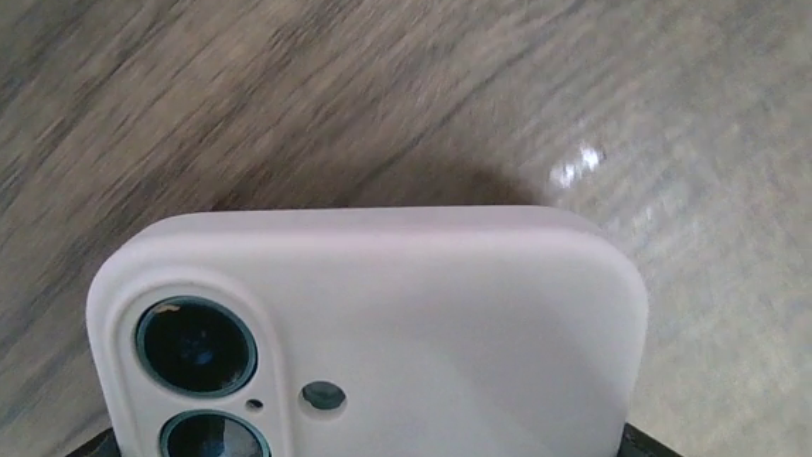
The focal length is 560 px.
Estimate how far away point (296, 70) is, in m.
0.082
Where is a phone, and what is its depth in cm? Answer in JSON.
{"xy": [197, 347], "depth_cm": 7.2}
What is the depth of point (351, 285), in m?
0.068
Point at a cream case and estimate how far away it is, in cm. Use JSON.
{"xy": [473, 336], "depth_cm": 7.1}
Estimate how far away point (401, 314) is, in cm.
6.9
